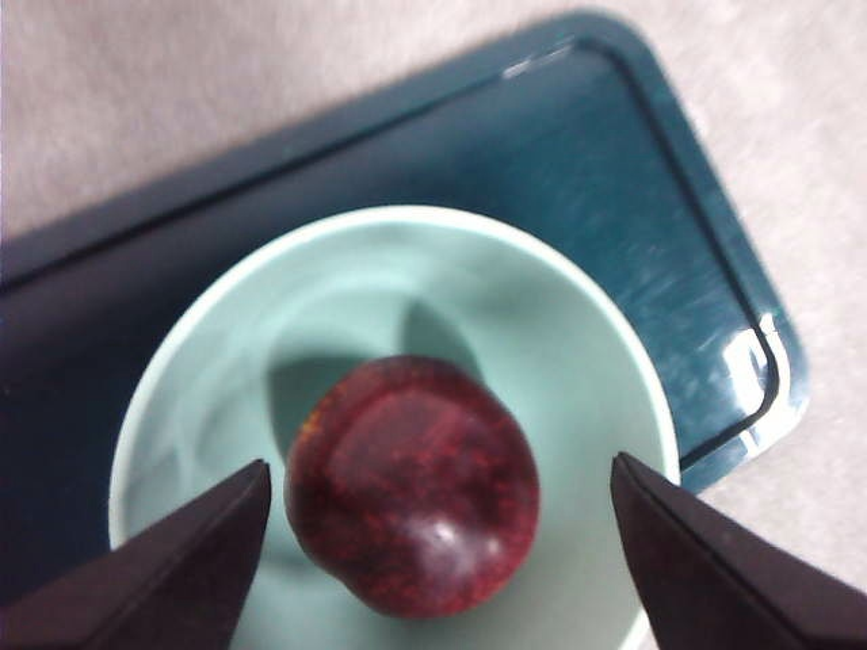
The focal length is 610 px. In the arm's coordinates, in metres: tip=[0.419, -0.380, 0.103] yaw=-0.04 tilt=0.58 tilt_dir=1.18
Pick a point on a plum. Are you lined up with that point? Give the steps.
Plum: pixel (413, 505)
Going straight down, the gripper lands at: (440, 471)
Gap right in the image ≈ -0.006 m
Gap up in the image ≈ -0.006 m
Image right, in the arm's axes = (cos(yaw), sin(yaw)) = (cos(-0.04), sin(-0.04)) = (0.999, -0.040)
Image up, in the arm's axes = (-sin(yaw), cos(yaw)) = (0.040, 0.999)
Move = gap right × image right + gap up × image up = -0.006 × (0.999, -0.040) + (-0.006) × (0.040, 0.999) = (-0.006, -0.006) m
New position = tip + move = (0.419, -0.380) + (-0.006, -0.006) = (0.413, -0.386) m
Length of the move = √((-0.006)² + (-0.006)²) = 0.008 m
Lined up (within 0.02 m)? 0.008 < 0.02, so yes
